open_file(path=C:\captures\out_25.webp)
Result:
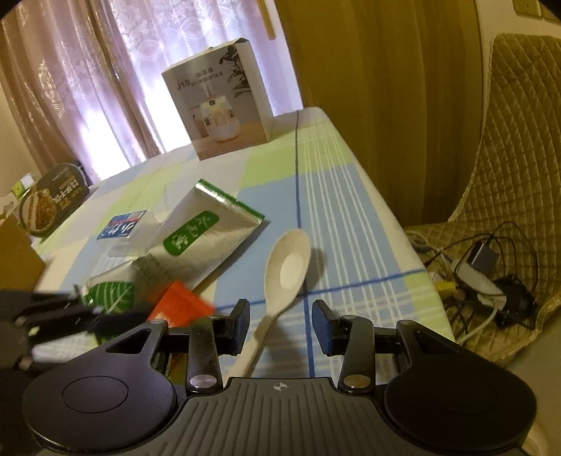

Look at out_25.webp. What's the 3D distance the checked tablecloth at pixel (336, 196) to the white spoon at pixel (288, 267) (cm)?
10.5 centimeters
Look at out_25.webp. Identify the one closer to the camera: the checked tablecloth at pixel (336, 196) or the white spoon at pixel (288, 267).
The white spoon
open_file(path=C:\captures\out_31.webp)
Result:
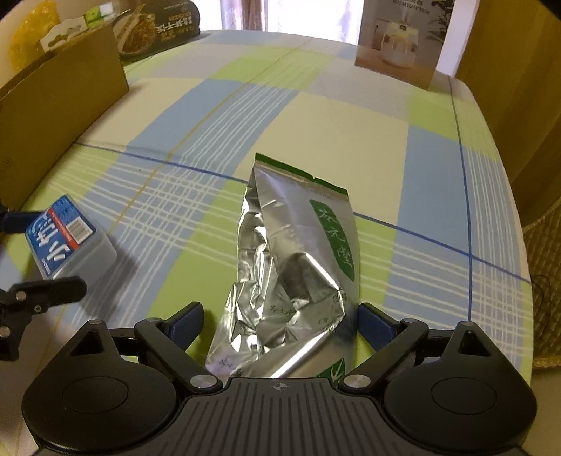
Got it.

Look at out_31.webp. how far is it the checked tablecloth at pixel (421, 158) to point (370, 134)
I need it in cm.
6.1 centimeters
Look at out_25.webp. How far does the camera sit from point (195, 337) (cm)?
7.8 centimeters
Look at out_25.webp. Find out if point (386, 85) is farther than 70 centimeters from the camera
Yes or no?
No
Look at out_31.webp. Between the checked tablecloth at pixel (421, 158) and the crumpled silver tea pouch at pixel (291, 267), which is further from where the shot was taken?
The checked tablecloth
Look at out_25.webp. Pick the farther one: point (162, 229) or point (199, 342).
Point (162, 229)
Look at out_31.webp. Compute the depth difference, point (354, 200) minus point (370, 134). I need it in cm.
-4.6 centimeters
